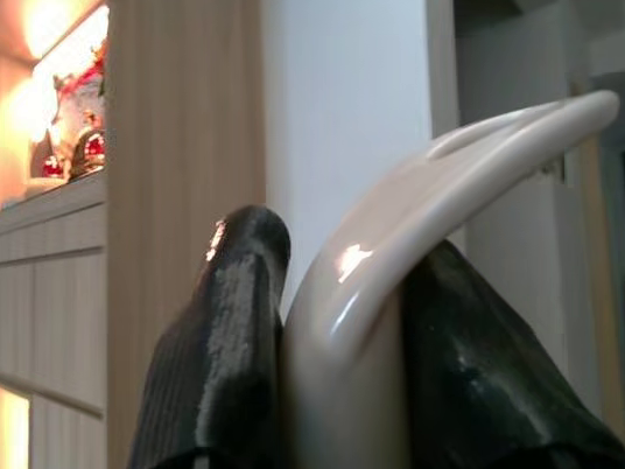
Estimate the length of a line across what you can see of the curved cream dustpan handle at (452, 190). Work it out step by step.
Actual span ≈ 4.9 cm
Edges: (295, 334), (547, 104)
Span in pixels = √((547 - 295)² + (334 - 104)²) = 341 px
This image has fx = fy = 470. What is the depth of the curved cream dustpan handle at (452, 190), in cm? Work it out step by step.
Distance from the camera = focal length · actual span / span in pixels = 470 · 4.9 / 341 = 6.8 cm
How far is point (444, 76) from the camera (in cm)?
99.3
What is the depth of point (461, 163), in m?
0.06
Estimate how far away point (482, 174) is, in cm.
6.1
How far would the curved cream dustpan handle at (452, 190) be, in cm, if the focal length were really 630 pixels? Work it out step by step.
Distance from the camera = focal length · actual span / span in pixels = 630 · 4.9 / 341 = 9.1 cm
